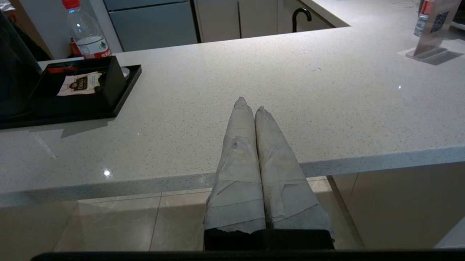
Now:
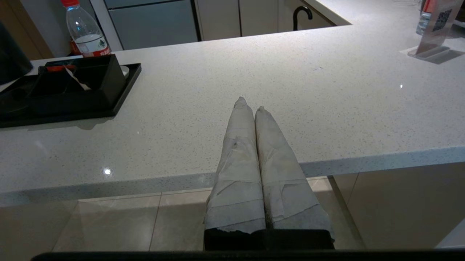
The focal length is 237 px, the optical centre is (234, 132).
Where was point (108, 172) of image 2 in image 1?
[109, 172]
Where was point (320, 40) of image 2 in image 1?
[319, 42]
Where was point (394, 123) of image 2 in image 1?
[392, 123]
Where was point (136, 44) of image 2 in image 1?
[136, 46]
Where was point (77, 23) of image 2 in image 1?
[78, 25]
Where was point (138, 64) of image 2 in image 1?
[139, 66]
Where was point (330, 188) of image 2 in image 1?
[329, 189]
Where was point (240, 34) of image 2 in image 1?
[240, 35]
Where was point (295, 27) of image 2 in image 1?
[294, 29]
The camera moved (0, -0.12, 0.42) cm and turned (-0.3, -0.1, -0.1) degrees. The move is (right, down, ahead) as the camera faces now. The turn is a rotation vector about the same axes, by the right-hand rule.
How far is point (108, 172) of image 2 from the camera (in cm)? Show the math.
Same point in image 1: (109, 172)
Lens distortion: small
Corrected for the turn = (109, 172) rotated by (0.3, 0.1, 0.1) degrees = (110, 170)
Shift in x = 110 - 108 = 2 px, too small to triangulate
Depth by eye ≈ 39.1 cm
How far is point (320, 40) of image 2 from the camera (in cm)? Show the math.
Same point in image 1: (319, 42)
Lens distortion: small
Corrected for the turn = (319, 42) rotated by (0.3, 0.1, 0.1) degrees = (320, 41)
Shift in y = 41 - 40 = 1 px, too small to triangulate
Depth by eye ≈ 72.8 cm
